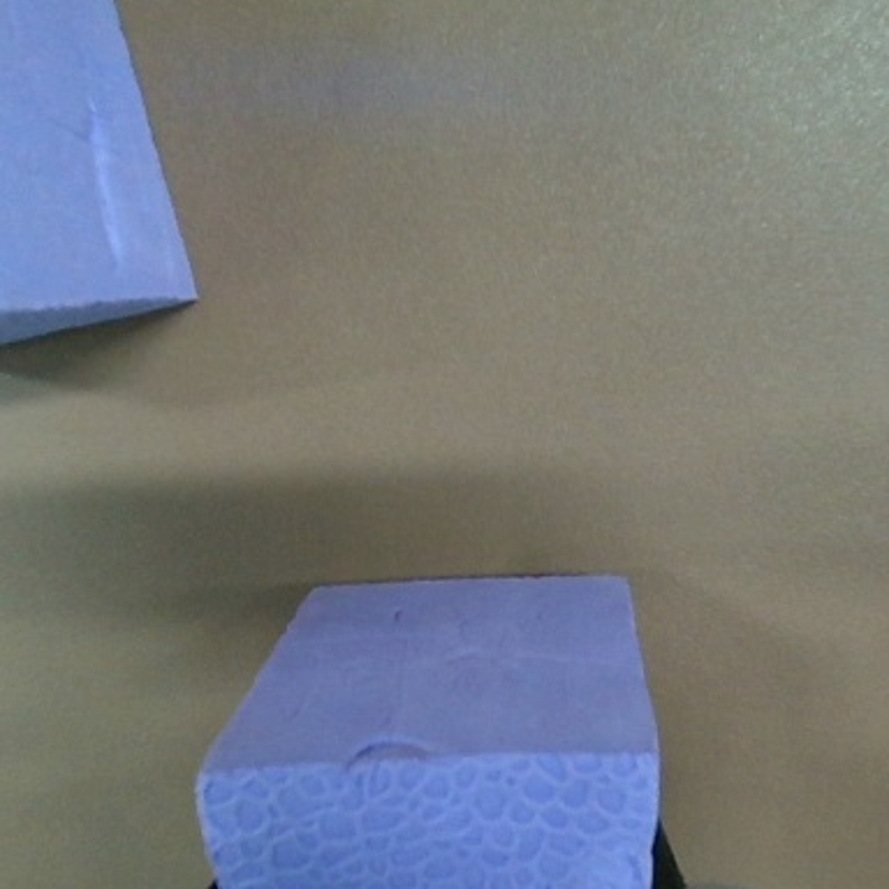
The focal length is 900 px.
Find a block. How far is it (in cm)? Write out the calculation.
Pixel: (429, 785)
Edge pixels: (202, 817), (656, 817)
Apparent span = 656 - 202 = 454 px
Real span ≈ 5.7 cm
Distance = focal length × real span / apparent span = 900 × 5.7 / 454 = 11.3 cm
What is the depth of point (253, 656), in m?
0.19
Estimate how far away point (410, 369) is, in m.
0.17
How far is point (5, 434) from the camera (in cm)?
18.6
